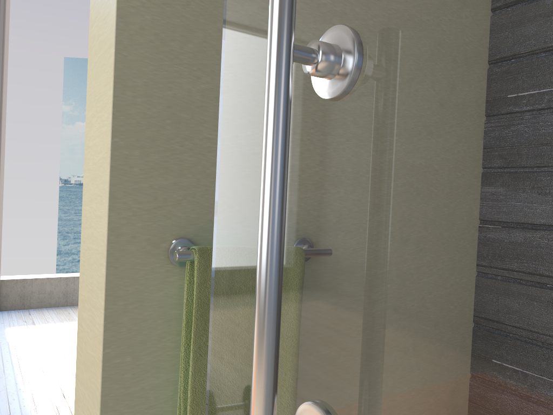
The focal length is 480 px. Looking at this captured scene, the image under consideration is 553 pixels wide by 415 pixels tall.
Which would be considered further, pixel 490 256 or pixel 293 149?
pixel 293 149

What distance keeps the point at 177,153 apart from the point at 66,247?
35.1 m

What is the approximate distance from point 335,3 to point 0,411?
8.34 ft

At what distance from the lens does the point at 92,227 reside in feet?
2.58

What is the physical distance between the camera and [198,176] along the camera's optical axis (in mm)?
774

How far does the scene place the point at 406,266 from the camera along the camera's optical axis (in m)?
0.25

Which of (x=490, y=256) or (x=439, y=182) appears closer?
(x=490, y=256)

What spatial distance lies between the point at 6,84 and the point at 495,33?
172 inches

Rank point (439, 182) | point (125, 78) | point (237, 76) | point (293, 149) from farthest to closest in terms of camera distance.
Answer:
point (125, 78)
point (237, 76)
point (293, 149)
point (439, 182)

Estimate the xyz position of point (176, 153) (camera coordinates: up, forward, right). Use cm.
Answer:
(9, 75, -16)

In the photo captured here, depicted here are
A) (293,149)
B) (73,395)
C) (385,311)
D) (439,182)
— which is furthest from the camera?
(73,395)

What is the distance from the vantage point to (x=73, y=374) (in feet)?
8.79

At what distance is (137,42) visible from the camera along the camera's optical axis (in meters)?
0.71

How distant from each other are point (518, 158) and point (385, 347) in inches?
4.8

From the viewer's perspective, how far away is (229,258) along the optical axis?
0.42 meters

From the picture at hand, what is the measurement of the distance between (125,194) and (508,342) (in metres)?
0.61

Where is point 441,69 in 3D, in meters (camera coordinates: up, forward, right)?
(0.07, 0.24, 0.08)

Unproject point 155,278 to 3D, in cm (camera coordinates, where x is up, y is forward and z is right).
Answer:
(-11, 74, -19)

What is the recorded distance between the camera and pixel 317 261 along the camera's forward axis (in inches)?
12.4

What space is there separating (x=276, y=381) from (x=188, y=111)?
0.56 m

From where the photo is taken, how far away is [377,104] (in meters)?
0.27

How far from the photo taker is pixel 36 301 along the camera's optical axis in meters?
4.06
